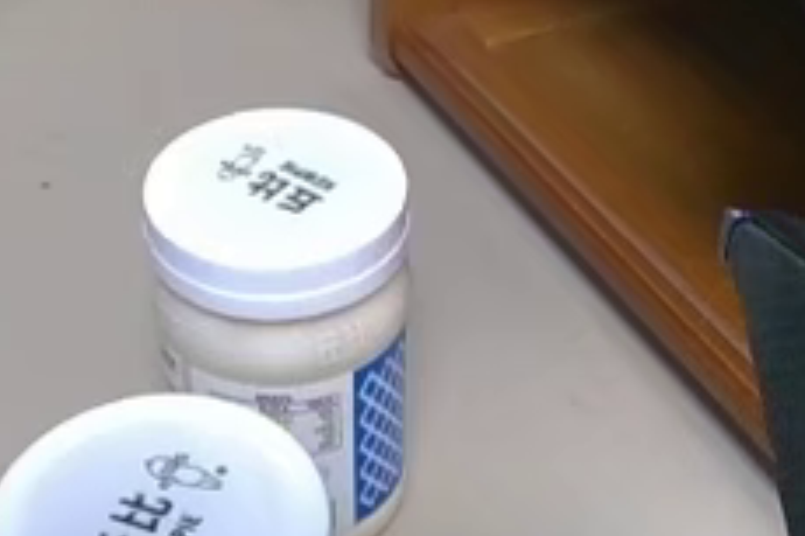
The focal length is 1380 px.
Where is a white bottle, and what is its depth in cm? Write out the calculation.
Pixel: (271, 208)
Edges: (159, 331), (404, 331)
Span in pixels = 404 - 159 = 245 px
Real span ≈ 4.6 cm
Depth = focal length * real span / span in pixels = 1380 * 4.6 / 245 = 25.9 cm
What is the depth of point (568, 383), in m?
0.33
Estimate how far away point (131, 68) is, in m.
0.46
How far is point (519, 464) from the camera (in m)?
0.31
